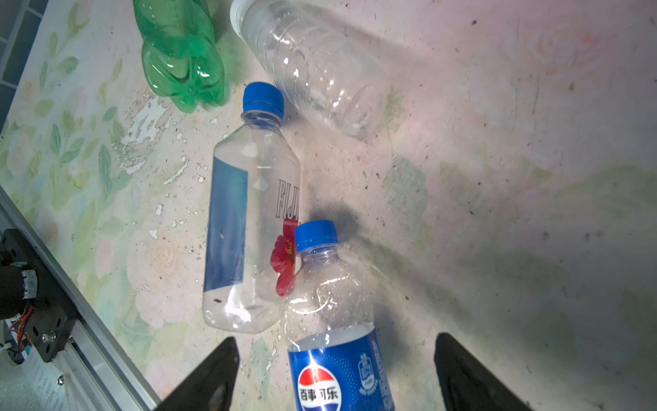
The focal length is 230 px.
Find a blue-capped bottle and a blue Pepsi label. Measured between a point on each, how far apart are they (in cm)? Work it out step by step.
Blue-capped bottle: at (256, 167), depth ≈ 15.5 cm
Blue Pepsi label: at (338, 374), depth ≈ 12.1 cm
Offset in the image plane ≈ 12.0 cm
Depth offset = 15.5 − 12.1 = 3.4 cm
Straight-line distance = √(offset in the image plane² + depth offset²) = √(12.0² + 3.4²) = 12.5 cm
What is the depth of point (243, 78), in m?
0.227
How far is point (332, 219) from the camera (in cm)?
18.7
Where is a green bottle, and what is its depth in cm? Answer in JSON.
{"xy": [181, 60], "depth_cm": 18.8}
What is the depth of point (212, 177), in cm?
16.3
